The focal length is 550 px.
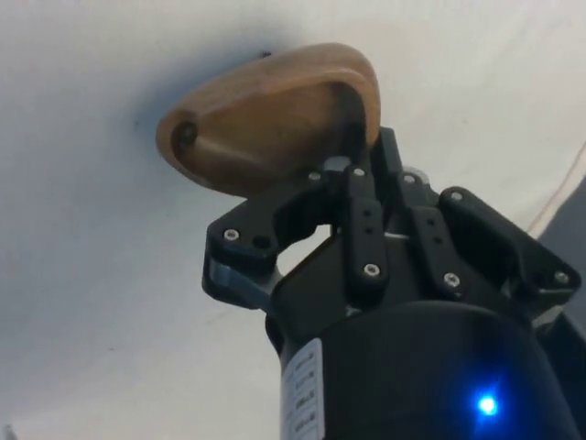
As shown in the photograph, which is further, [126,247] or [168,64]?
[126,247]

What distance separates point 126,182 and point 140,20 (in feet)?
0.295

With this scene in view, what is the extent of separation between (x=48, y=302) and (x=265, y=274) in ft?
0.761

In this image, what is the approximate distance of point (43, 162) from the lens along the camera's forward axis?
0.905 feet

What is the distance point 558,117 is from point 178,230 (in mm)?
262

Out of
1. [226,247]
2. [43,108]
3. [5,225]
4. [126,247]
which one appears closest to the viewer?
[226,247]

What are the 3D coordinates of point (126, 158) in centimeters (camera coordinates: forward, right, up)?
(28.9, -8.7, 3.7)

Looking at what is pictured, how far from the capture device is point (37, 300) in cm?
33.8

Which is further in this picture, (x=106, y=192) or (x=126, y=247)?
(x=126, y=247)

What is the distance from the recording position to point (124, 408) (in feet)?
1.477

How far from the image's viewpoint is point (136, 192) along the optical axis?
1.006ft

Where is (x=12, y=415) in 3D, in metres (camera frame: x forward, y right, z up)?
(0.409, -0.205, -0.135)

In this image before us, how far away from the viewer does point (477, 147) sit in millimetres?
371

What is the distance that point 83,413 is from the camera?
1.434 feet

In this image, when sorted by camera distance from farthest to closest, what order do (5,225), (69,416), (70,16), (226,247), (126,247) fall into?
(69,416)
(126,247)
(5,225)
(70,16)
(226,247)

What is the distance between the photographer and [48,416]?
16.72 inches

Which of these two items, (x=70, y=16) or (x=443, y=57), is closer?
(x=70, y=16)

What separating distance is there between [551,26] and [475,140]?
0.079 metres

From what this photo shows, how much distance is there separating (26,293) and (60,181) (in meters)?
0.087

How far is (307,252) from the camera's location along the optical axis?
0.392 m

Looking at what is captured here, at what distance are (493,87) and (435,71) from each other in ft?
0.151

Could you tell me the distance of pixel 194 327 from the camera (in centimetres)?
40.9

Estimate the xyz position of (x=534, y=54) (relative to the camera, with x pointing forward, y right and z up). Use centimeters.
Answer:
(33.1, 14.1, 10.3)
